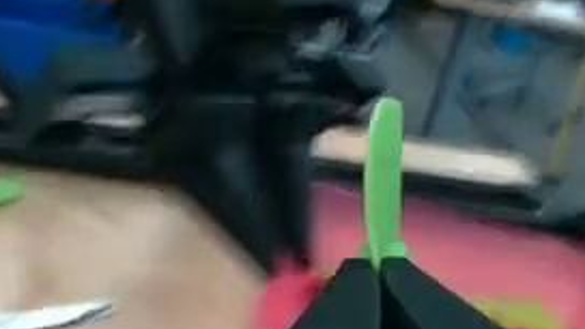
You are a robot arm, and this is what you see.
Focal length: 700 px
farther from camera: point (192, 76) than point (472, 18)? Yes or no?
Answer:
No.
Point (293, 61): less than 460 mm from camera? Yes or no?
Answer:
Yes.
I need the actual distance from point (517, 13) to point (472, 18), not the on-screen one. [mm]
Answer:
333
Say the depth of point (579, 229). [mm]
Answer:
689
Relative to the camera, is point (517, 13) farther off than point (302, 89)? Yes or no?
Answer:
Yes.
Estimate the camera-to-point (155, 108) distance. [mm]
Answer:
283
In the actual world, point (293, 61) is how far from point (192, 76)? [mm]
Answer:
52
